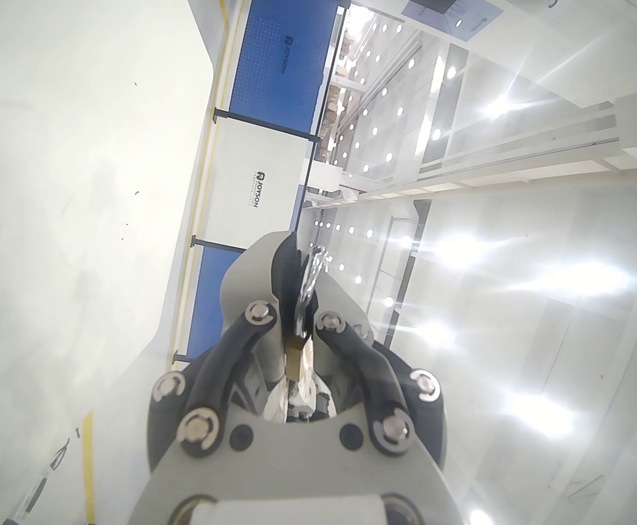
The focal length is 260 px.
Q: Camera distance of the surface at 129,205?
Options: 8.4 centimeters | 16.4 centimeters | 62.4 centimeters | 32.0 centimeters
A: 32.0 centimeters
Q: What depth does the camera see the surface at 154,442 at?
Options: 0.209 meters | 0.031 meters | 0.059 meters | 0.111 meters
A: 0.059 meters
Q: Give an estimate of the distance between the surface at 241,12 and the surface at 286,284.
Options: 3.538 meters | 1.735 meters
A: 3.538 meters
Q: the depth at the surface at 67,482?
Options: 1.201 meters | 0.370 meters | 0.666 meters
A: 1.201 meters
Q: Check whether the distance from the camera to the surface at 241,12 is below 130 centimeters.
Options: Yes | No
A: No
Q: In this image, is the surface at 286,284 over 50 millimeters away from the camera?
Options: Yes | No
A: Yes
